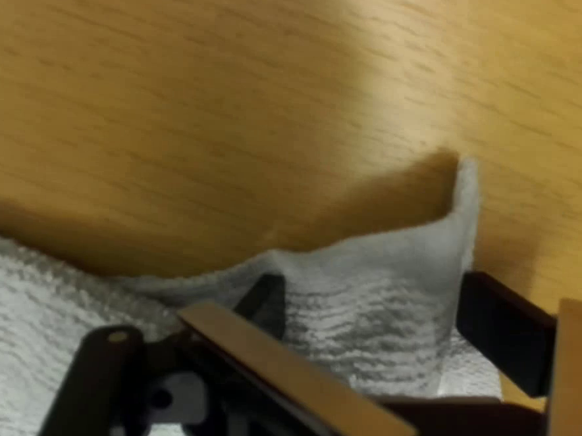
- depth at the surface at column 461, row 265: 0.151 m.
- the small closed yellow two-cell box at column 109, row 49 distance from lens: Not in frame.
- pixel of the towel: column 383, row 298
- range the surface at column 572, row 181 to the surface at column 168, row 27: 0.139 m.
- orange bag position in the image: Not found.
